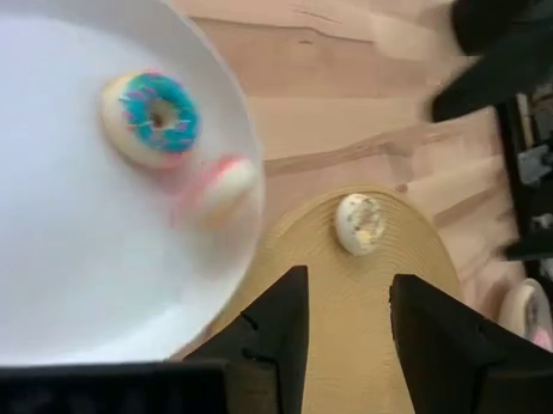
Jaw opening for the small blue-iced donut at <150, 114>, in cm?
4.6 centimeters

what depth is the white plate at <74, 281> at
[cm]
17.4 centimeters

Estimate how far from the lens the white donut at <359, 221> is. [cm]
30.3 centimeters

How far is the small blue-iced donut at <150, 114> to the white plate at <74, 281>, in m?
0.086 meters

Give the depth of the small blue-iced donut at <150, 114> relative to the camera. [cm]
19.0 centimeters

